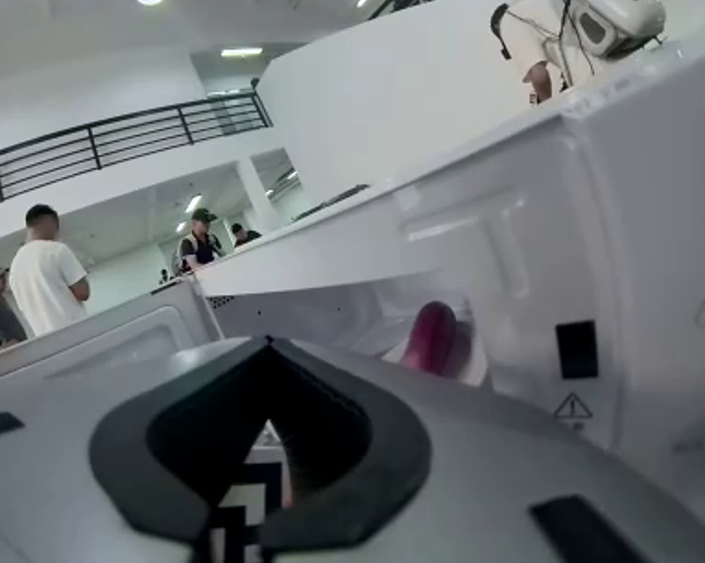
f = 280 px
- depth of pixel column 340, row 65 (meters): 2.94
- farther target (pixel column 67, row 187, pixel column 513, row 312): pixel column 67, row 187
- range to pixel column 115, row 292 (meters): 4.63
